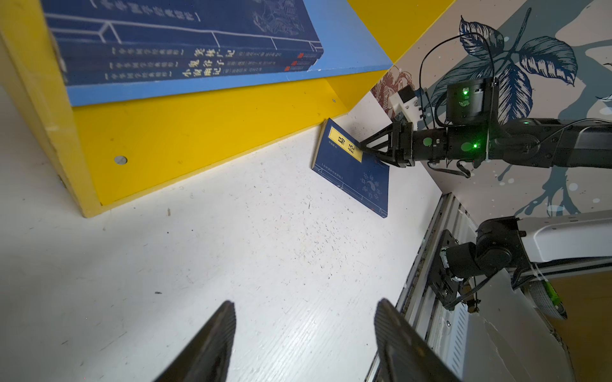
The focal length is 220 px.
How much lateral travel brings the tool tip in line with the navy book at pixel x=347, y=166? My estimate is 9.0 centimetres to the right.
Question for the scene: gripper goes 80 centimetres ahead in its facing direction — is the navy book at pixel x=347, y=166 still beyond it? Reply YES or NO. NO
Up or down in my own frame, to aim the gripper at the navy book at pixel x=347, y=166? Move down.
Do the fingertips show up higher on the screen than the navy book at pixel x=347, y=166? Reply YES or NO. NO.
